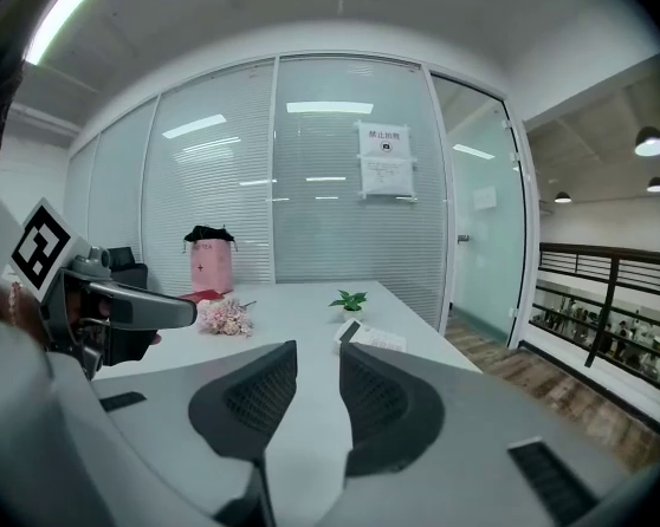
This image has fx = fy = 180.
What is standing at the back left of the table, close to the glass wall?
It is a pink bag with a black top.

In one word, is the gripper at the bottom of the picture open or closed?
Open

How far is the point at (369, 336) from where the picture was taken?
Approximately 16.3 inches.

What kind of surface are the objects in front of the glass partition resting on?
A white tabletop

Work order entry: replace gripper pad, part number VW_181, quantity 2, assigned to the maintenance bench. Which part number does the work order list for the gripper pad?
VW_181

